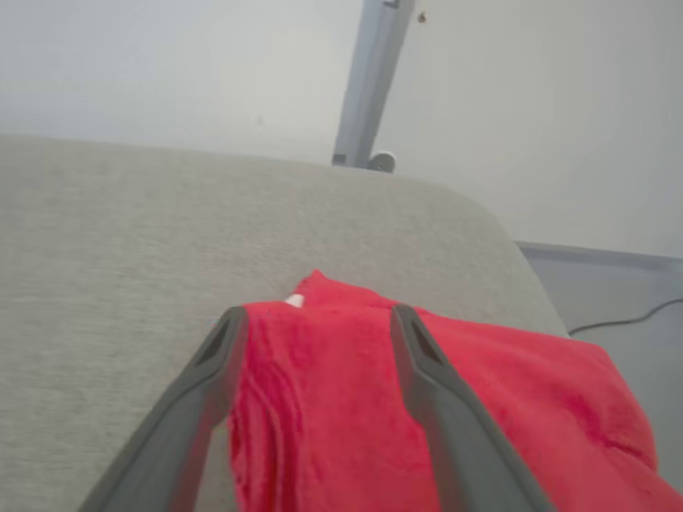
Question: Where in the image can you see the garment?
Answer: x=326, y=412

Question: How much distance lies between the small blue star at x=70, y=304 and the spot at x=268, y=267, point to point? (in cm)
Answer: Not in frame

